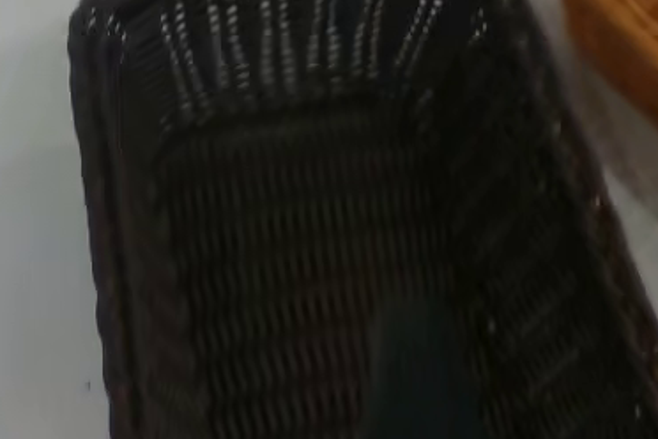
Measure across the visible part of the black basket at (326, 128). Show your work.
True span ≈ 20.7 cm
Edge pixels: (98, 288), (620, 229)
Span in pixels = sqrt((620 - 98)^2 + (288 - 229)^2) = 525 px
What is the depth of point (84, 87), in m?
0.46
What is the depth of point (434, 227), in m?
0.53
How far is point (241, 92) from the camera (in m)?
0.56
